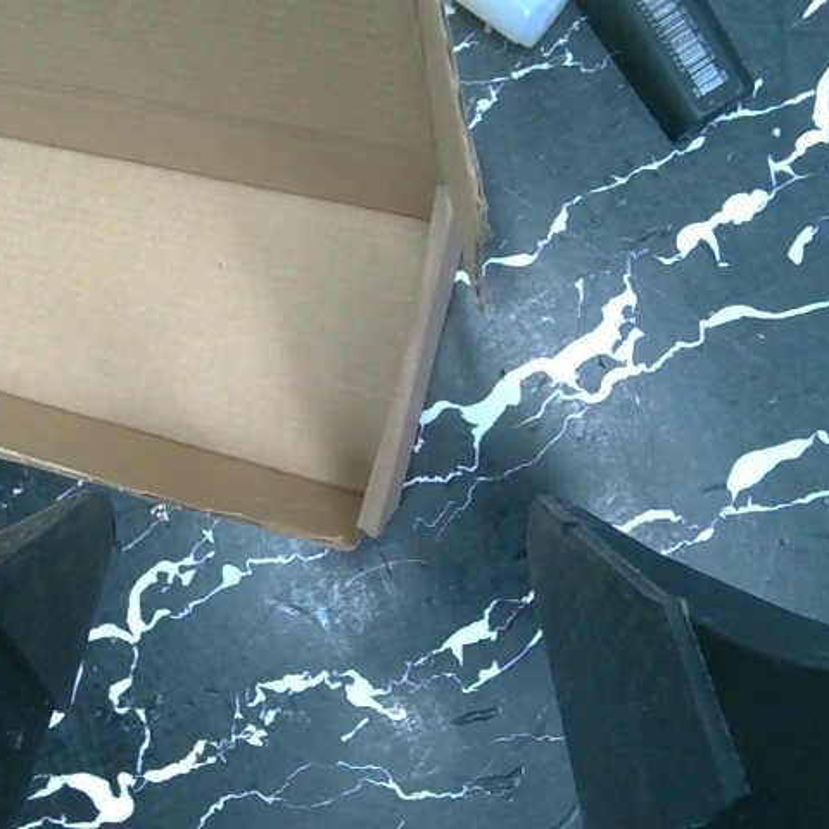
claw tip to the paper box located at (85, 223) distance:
6.4 inches.
